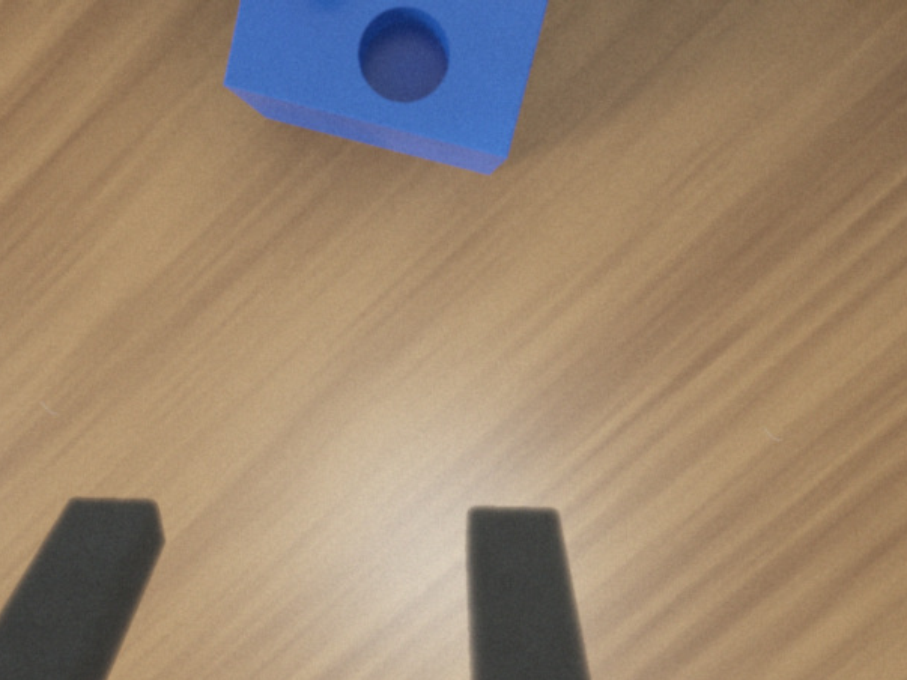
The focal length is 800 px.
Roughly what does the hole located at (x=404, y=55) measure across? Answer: 2 cm
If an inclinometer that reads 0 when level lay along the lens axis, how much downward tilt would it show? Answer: 82 degrees
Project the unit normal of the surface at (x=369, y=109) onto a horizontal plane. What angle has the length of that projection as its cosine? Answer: 90 degrees
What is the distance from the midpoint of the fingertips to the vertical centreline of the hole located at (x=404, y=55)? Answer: 8 cm
